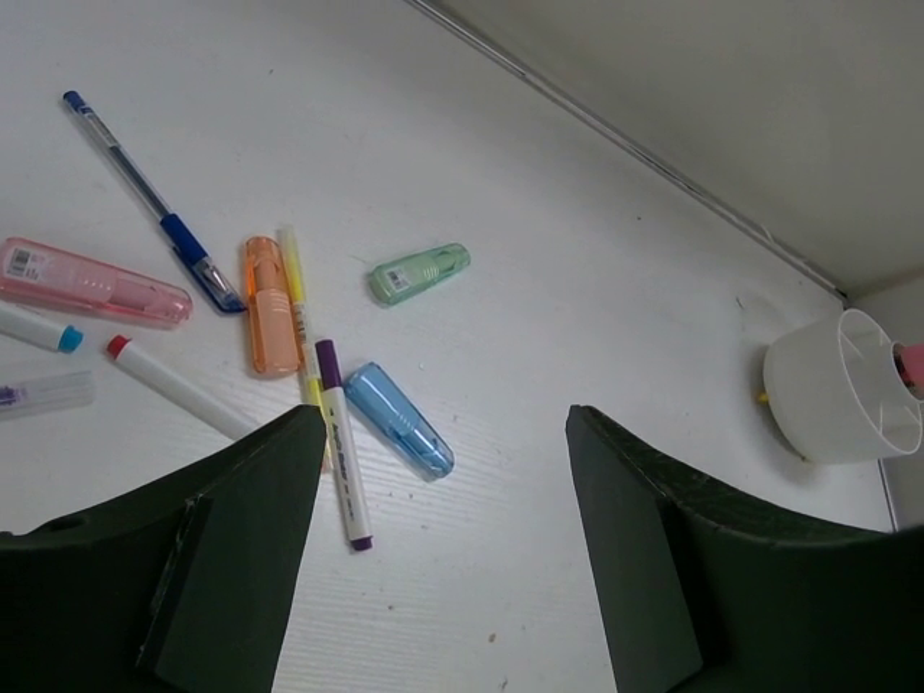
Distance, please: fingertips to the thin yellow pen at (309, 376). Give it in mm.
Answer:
around 193 mm
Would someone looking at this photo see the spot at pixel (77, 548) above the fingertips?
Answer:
no
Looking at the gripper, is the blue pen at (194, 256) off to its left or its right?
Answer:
left
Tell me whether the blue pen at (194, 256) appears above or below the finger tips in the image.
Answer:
above
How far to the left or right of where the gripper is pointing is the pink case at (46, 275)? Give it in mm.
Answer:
190 mm left
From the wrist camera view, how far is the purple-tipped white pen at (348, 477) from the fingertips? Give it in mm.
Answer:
around 186 mm
